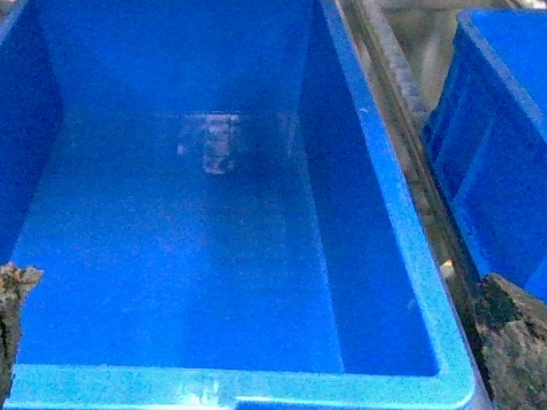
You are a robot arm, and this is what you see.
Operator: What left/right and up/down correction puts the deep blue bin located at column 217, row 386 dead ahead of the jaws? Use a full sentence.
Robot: The end effector points straight at the deep blue bin located at column 217, row 386 after shifting 0.2 centimetres left and 14.1 centimetres down.
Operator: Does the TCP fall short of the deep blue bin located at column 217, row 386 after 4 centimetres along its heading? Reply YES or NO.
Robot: YES.
